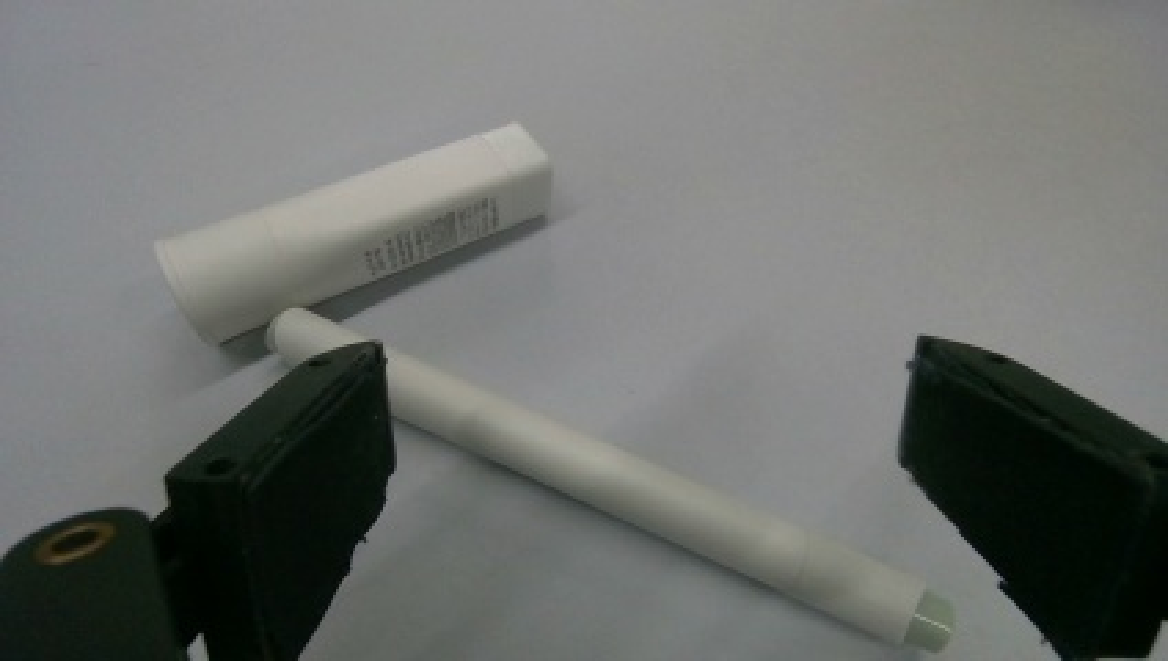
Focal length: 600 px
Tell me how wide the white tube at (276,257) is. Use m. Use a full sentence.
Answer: The estimated width of the white tube at (276,257) is 0.023 meters.
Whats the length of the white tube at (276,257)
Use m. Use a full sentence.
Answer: The estimate for the length of the white tube at (276,257) is 0.088 meters.
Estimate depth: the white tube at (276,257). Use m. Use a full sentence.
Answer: From the look of it, the white tube at (276,257) is 0.127 meters from the camera.
